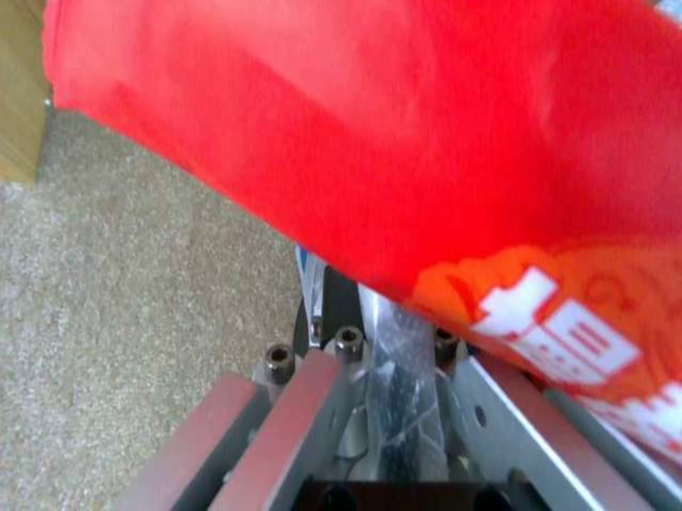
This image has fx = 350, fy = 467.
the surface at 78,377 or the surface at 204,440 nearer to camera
The surface at 204,440 is closer.
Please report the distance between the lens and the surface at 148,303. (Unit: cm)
32.9 cm from the camera.
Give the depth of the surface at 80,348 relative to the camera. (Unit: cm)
31.1 cm from the camera.
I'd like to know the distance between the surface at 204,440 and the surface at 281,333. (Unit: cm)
It's about 28.0 cm.
